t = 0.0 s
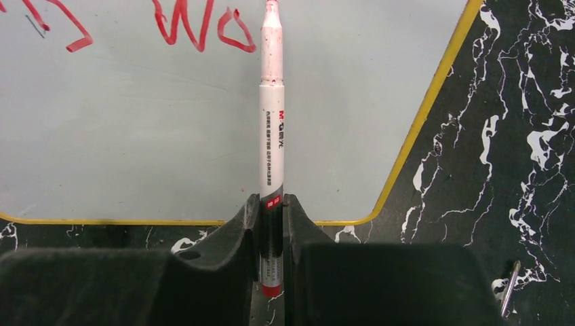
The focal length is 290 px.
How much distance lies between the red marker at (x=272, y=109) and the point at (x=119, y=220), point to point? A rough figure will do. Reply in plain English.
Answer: Straight line: 188 mm.
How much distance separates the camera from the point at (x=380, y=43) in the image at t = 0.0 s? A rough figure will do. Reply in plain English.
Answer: 129 mm.
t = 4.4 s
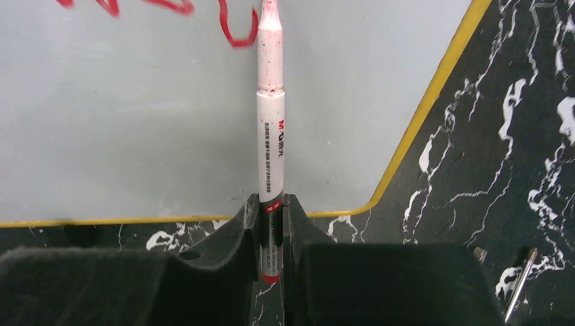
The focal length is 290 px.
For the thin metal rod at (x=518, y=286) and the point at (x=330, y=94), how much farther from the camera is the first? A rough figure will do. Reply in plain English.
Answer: Close to 115 mm.
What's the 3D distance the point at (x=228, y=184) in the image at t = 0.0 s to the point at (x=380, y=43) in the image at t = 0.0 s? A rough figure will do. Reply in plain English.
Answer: They're about 127 mm apart.
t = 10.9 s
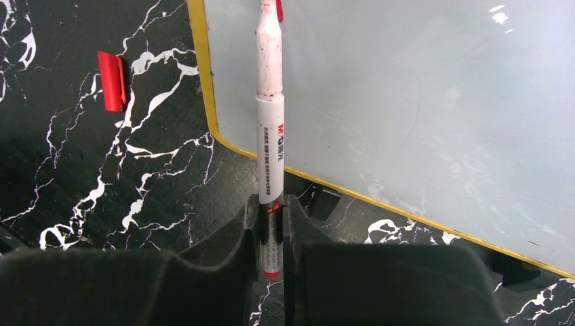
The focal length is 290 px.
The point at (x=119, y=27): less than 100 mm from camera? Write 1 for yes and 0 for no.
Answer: 0
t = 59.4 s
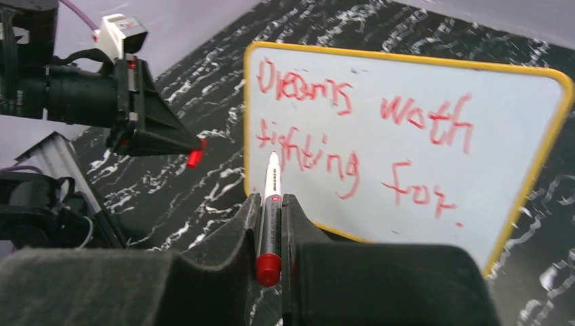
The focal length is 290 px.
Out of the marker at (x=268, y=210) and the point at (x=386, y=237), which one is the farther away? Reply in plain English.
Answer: The point at (x=386, y=237) is the more distant one.
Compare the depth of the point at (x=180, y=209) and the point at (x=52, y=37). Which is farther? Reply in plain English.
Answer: The point at (x=180, y=209), it's more distant.
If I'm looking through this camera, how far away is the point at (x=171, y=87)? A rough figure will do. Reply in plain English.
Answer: Roughly 641 mm.
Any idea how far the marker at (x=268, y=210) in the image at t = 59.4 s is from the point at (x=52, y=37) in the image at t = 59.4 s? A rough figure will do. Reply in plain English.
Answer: Approximately 255 mm.
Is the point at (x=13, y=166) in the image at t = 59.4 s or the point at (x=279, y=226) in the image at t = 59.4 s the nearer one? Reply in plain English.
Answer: The point at (x=279, y=226) in the image at t = 59.4 s, by the look of it.
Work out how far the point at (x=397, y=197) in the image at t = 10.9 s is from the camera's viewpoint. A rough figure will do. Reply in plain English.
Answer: It's roughly 179 mm from the lens.
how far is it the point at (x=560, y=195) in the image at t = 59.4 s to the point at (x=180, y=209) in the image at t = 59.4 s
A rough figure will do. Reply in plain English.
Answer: That's roughly 512 mm.
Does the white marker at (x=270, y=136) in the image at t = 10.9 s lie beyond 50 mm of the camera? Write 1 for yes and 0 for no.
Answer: 1
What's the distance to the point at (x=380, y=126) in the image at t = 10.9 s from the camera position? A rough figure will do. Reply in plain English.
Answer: 128 mm from the camera.
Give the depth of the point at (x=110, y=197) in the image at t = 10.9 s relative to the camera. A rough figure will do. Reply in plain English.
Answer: The point at (x=110, y=197) in the image at t = 10.9 s sits about 234 mm away.
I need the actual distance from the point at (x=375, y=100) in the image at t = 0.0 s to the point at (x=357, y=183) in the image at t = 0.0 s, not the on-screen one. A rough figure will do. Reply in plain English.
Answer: I get 65 mm.
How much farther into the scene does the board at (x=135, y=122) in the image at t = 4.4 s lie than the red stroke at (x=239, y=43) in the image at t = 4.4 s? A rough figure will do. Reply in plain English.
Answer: Depth difference is 29 mm.
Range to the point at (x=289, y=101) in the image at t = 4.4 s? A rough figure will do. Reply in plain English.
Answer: That's 122 mm.
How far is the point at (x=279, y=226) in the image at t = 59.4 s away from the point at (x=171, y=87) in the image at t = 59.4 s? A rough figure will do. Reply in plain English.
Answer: Approximately 618 mm.
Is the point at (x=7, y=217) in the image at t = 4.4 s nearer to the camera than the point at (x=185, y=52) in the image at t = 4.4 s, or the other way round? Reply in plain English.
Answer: The closer one is the point at (x=185, y=52) in the image at t = 4.4 s.
